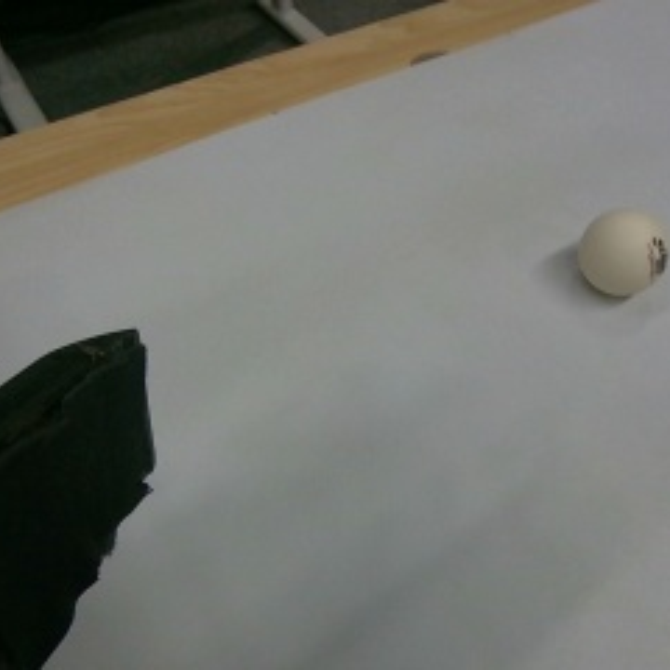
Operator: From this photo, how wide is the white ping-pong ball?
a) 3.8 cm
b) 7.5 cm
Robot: a) 3.8 cm
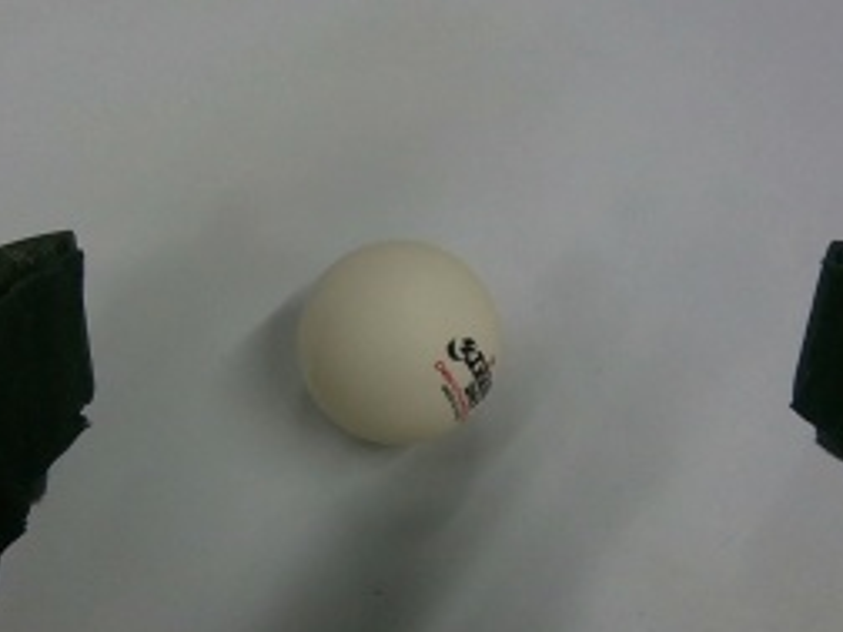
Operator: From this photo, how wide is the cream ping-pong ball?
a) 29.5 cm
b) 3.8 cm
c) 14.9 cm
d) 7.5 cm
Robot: b) 3.8 cm
